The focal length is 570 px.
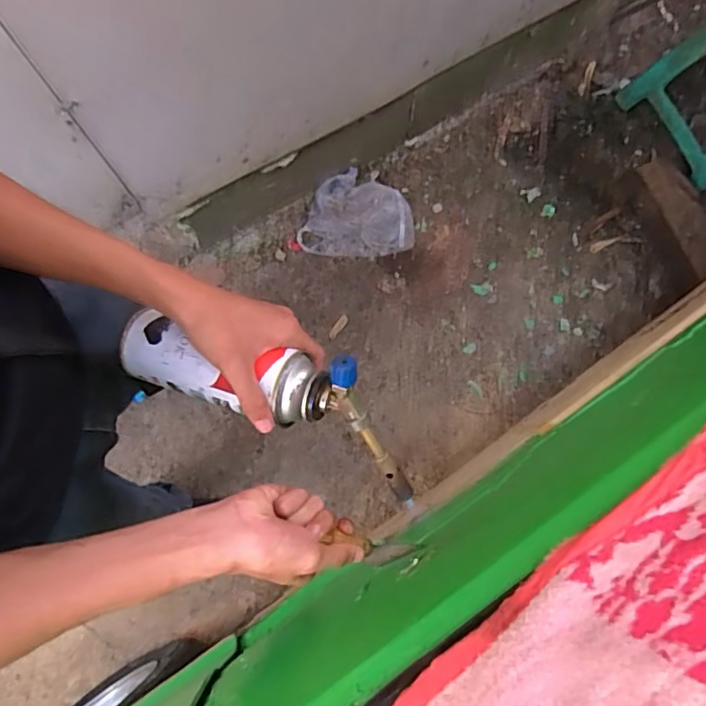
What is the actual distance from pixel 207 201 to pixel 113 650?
982mm

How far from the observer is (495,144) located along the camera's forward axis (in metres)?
1.438

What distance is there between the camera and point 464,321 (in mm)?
1367

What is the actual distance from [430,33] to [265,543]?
1.025 metres

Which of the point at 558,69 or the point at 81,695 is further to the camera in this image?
the point at 558,69

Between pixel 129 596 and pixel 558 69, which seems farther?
pixel 558 69

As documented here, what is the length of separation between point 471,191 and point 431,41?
0.386 m

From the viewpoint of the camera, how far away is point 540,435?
0.717 metres

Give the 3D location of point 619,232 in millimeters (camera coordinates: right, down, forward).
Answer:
(643, -290, 1382)

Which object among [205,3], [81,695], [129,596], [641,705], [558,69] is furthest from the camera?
[558,69]

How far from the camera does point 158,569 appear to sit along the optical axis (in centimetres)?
41.6

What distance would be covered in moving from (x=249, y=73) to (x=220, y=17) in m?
0.130

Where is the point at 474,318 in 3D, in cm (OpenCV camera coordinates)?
(28.9, -8.2, 136.9)

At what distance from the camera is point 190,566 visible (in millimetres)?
420

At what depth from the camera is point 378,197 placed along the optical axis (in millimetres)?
1392

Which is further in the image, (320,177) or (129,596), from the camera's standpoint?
(320,177)

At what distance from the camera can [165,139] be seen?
0.911 m

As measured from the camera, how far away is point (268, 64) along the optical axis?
0.923 m

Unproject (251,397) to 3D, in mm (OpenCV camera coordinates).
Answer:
(-79, 35, 445)

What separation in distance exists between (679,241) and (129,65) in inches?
45.55

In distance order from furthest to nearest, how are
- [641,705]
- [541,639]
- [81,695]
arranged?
[81,695], [541,639], [641,705]

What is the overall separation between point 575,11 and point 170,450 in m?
1.340

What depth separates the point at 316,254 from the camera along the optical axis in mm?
1382
